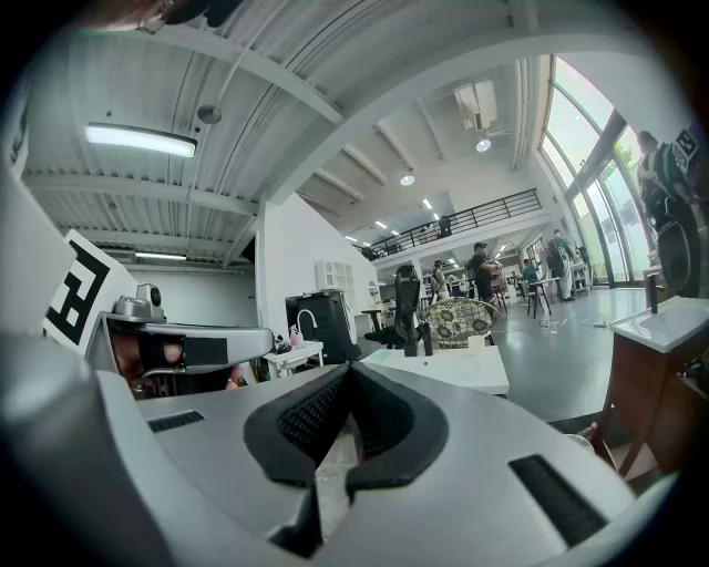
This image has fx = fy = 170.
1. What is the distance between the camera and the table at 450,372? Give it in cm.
56.0 cm
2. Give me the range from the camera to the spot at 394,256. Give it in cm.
646.3 cm
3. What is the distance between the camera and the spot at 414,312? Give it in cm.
167.6 cm
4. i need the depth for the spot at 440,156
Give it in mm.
4833 mm
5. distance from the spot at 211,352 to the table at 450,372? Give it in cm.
74.9 cm
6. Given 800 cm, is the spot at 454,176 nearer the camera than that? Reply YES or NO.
YES
